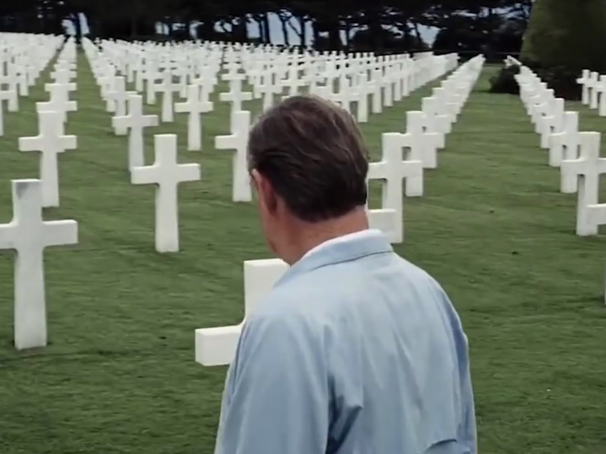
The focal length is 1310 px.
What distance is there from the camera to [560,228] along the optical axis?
358 inches

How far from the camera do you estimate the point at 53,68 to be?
3045 centimetres

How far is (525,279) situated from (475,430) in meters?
5.10

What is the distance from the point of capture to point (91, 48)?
38.3 meters

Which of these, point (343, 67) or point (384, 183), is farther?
point (343, 67)

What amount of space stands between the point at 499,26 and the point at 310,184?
49.5 m

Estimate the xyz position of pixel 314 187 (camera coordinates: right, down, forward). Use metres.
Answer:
(0.02, -0.06, 1.94)

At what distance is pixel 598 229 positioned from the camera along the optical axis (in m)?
8.92

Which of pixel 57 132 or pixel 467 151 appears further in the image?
pixel 467 151

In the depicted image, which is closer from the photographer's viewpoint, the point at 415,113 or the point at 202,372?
the point at 202,372

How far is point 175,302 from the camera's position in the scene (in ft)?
21.5

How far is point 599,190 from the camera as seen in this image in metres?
11.0

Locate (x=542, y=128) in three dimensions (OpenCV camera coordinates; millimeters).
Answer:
(2736, -1123, 15077)

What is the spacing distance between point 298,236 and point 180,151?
11.9 m

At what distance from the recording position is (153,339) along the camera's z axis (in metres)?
5.77

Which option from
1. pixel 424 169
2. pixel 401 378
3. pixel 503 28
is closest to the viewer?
pixel 401 378

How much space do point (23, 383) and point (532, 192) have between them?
22.0 ft

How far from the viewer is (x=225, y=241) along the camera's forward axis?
833 cm

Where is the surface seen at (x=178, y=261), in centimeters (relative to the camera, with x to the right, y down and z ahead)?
(-72, 20, 761)

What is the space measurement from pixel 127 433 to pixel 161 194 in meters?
3.51

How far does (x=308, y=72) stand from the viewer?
23.7 m

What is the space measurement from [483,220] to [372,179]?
0.95 metres

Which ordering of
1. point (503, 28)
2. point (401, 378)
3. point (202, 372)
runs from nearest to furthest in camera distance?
point (401, 378) < point (202, 372) < point (503, 28)
